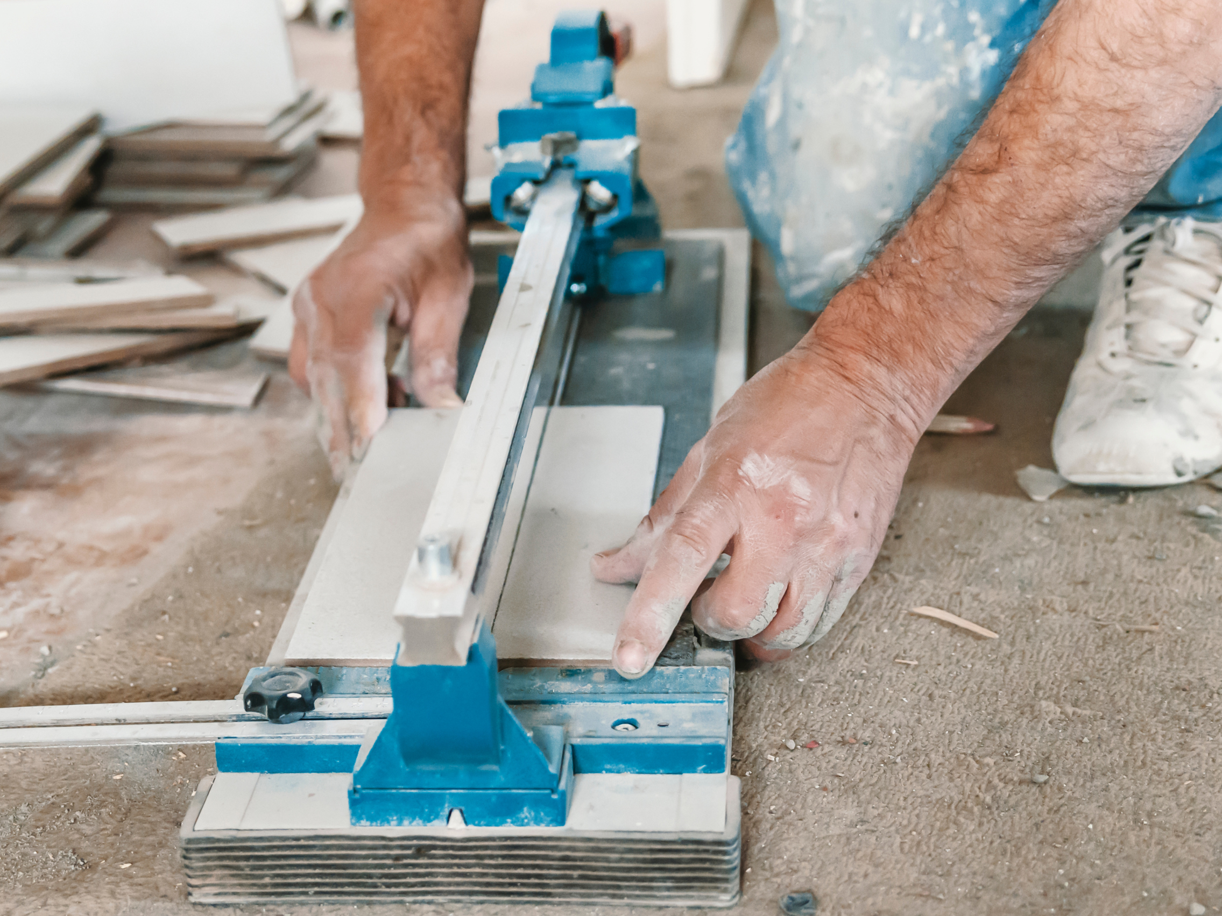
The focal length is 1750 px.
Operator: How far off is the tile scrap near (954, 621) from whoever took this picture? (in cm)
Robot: The tile scrap near (954, 621) sits about 97.2 cm away.
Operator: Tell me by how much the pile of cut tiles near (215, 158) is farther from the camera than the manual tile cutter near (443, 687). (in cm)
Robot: Roughly 94.0 cm farther from the camera.
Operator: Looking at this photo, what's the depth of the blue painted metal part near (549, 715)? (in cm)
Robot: It's roughly 85.7 cm from the lens.
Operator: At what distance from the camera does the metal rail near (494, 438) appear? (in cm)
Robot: Around 85.1 cm.
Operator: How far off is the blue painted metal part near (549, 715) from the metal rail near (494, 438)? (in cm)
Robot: It's about 13.8 cm.
